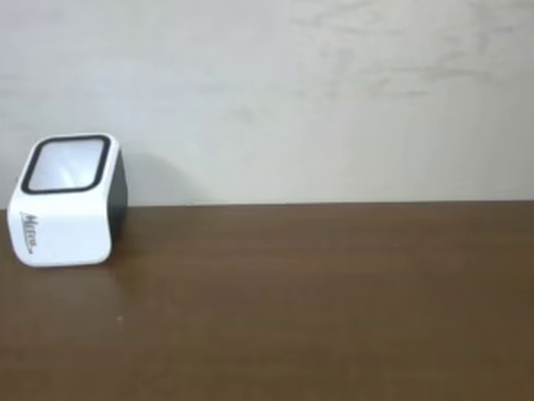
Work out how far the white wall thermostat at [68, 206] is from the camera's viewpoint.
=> 50.9 cm
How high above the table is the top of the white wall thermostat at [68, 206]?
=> 8.6 cm
